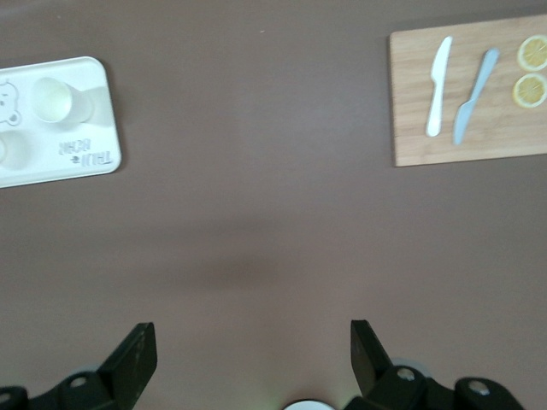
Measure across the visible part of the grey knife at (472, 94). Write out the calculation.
True span: about 17.2 cm
Edge pixels: (453, 141), (493, 48)
Apparent span = sqrt((493 - 453)^2 + (141 - 48)^2) = 101 px
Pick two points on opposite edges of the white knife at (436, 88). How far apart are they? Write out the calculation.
True span: about 17.0 cm
Edge pixels: (431, 136), (443, 39)
Apparent span = sqrt((443 - 431)^2 + (136 - 39)^2) = 98 px
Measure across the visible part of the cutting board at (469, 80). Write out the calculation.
True span: about 24.0 cm
Edge pixels: (465, 24), (476, 159)
Apparent span = sqrt((476 - 465)^2 + (159 - 24)^2) = 135 px
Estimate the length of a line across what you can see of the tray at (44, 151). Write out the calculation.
True span: about 22.2 cm
Edge pixels: (45, 62), (61, 178)
Apparent span = sqrt((61 - 45)^2 + (178 - 62)^2) = 117 px
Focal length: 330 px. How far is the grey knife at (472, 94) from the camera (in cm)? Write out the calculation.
Distance from the camera = focal length * true span / apparent span = 330 * 17.2 / 101 = 56.2 cm
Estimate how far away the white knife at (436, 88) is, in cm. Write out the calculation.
Distance from the camera = focal length * true span / apparent span = 330 * 17.0 / 98 = 57.2 cm
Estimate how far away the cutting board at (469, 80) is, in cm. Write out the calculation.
Distance from the camera = focal length * true span / apparent span = 330 * 24.0 / 135 = 58.7 cm
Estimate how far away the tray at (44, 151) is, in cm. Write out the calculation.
Distance from the camera = focal length * true span / apparent span = 330 * 22.2 / 117 = 62.6 cm
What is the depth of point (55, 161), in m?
0.651
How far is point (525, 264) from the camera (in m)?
0.638
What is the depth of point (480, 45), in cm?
58.1
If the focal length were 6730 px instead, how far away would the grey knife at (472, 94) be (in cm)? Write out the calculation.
Distance from the camera = focal length * true span / apparent span = 6730 * 17.2 / 101 = 1146.1 cm
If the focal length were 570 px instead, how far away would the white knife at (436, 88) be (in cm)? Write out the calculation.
Distance from the camera = focal length * true span / apparent span = 570 * 17.0 / 98 = 98.9 cm
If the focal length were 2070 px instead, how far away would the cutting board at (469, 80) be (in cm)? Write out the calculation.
Distance from the camera = focal length * true span / apparent span = 2070 * 24.0 / 135 = 368.0 cm
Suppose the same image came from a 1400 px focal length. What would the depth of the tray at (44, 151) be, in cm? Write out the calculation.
Distance from the camera = focal length * true span / apparent span = 1400 * 22.2 / 117 = 265.6 cm
